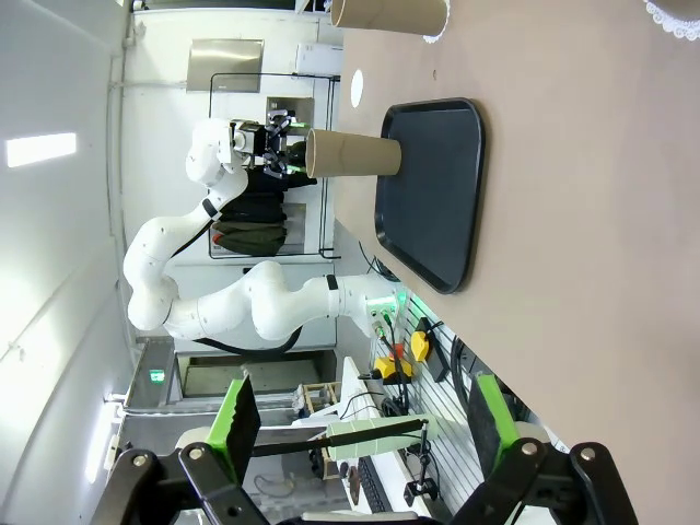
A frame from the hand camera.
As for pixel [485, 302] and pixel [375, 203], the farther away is pixel [375, 203].
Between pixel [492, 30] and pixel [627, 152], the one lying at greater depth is pixel [492, 30].
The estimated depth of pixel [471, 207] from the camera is 45.9 centimeters.
